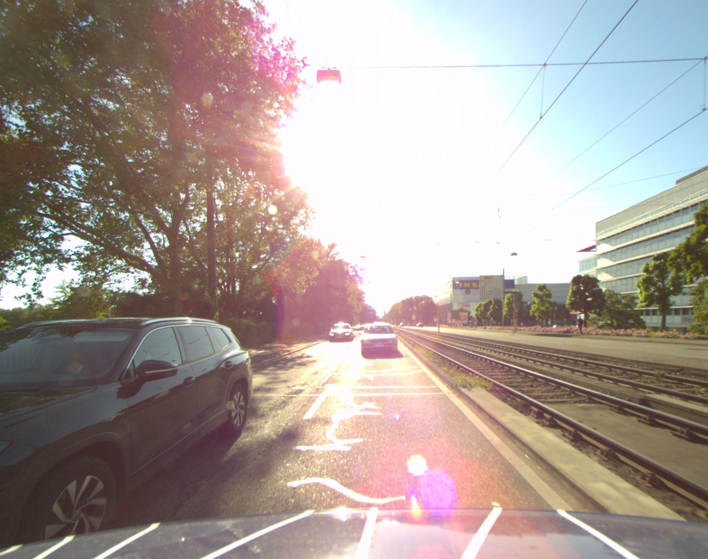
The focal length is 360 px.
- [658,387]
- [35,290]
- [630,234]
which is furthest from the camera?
[630,234]

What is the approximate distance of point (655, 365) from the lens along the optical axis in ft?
37.4

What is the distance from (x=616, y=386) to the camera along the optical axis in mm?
8184

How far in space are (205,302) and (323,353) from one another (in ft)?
21.4

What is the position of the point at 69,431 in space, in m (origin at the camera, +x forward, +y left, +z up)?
(2.38, 1.85, -1.00)

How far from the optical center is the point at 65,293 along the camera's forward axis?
24544mm

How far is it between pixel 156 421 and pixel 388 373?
27.7 feet

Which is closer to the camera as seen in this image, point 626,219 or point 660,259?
point 660,259

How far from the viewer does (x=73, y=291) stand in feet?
67.5

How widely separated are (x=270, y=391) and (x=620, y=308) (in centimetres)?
6438

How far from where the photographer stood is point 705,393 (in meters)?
7.35

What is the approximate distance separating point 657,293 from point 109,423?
121 feet

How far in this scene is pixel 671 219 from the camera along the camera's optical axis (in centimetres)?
6335

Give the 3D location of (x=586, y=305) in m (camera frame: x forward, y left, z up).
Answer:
(38.17, -25.41, -2.88)

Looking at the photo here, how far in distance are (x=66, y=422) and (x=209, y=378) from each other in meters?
1.91

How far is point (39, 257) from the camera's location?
18068 mm

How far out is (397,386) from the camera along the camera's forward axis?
885 cm

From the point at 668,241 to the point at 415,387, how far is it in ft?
258

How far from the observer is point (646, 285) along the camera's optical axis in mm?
28145

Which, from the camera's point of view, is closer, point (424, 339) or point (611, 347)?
point (611, 347)

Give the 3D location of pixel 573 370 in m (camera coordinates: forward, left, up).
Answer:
(11.81, -7.57, -3.12)

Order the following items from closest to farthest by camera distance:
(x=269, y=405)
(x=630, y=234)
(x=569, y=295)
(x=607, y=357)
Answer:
1. (x=269, y=405)
2. (x=607, y=357)
3. (x=569, y=295)
4. (x=630, y=234)

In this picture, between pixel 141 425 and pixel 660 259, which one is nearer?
pixel 141 425
